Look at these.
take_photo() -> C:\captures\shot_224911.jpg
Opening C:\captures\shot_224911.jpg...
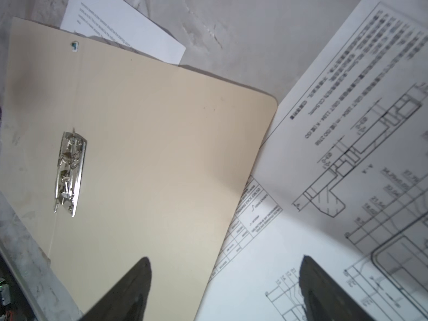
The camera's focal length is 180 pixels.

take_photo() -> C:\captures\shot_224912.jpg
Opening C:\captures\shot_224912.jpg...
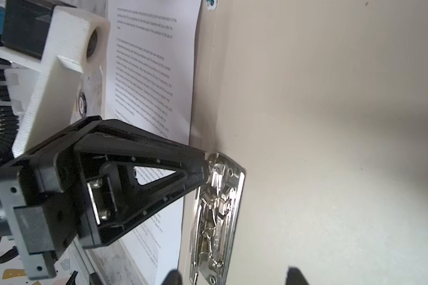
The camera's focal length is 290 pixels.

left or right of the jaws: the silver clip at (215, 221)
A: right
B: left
B: left
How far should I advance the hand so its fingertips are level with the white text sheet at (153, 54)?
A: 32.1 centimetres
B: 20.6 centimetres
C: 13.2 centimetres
B: 20.6 centimetres
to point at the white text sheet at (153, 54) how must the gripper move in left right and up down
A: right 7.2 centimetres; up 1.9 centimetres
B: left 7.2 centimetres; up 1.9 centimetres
B: left 7.2 centimetres; up 1.9 centimetres
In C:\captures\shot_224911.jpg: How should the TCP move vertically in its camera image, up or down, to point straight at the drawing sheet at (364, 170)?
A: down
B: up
B: up
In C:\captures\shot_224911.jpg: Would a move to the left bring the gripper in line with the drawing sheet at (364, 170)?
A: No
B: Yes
A: No
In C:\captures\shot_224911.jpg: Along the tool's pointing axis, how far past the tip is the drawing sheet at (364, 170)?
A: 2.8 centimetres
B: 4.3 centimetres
A: 2.8 centimetres
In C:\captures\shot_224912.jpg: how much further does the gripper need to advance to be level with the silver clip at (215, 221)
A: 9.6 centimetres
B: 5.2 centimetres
A: 9.6 centimetres
